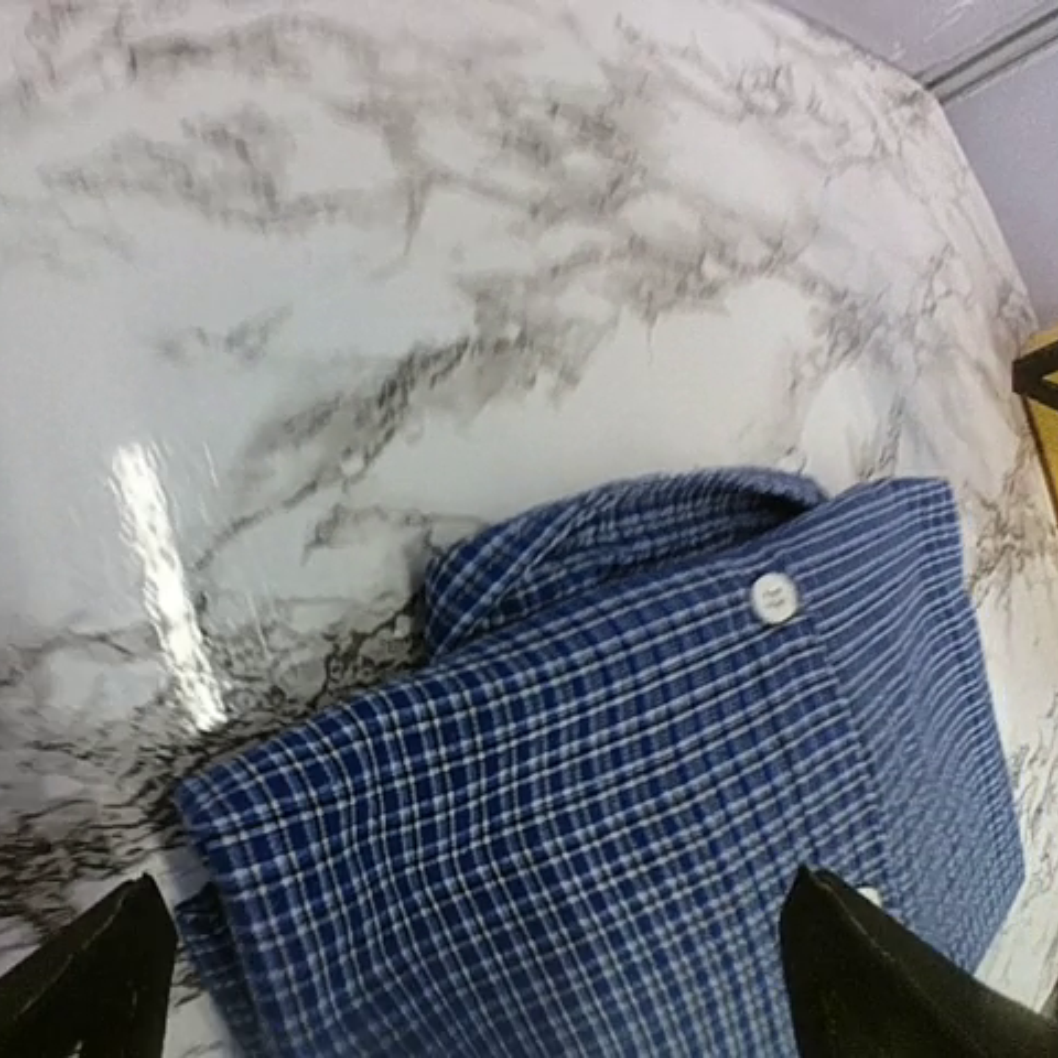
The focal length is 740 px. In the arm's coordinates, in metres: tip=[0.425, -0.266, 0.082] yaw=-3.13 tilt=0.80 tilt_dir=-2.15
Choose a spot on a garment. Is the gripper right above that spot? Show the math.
Garment: pixel (536, 847)
Where the gripper would land: (363, 869)
Error right in the picture ≈ 0.035 m
Error up in the picture ≈ 0.002 m
Picture right, in the arm's axes = (cos(yaw), sin(yaw)) = (cos(-3.13), sin(-3.13)) = (-1.000, -0.012)
Picture up, in the arm's axes = (-sin(yaw), cos(yaw)) = (0.012, -1.000)
Move = error right × picture right + error up × picture up = 0.035 × (-1.000, -0.012) + 0.002 × (0.012, -1.000) = (-0.035, -0.002) m
New position = tip + move = (0.425, -0.266) + (-0.035, -0.002) = (0.390, -0.268) m
Distance to move = √((-0.035)² + (-0.002)²) = 0.035 m
Lined up (within 0.02 m)? 0.035 ≥ 0.02, so no
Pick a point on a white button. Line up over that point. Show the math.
White button: pixel (772, 596)
Where the gripper would land: (363, 869)
Error right in the picture ≈ 0.105 m
Error up in the picture ≈ 0.056 m
Picture right, in the arm's axes = (cos(yaw), sin(yaw)) = (cos(-3.13), sin(-3.13)) = (-1.000, -0.012)
Picture up, in the arm's axes = (-sin(yaw), cos(yaw)) = (0.012, -1.000)
Move = error right × picture right + error up × picture up = 0.105 × (-1.000, -0.012) + 0.056 × (0.012, -1.000) = (-0.104, -0.057) m
New position = tip + move = (0.425, -0.266) + (-0.104, -0.057) = (0.321, -0.323) m
Distance to move = √((-0.104)² + (-0.057)²) = 0.119 m
Lined up to begin with (within 0.02 m)? 0.119 ≥ 0.02, so no
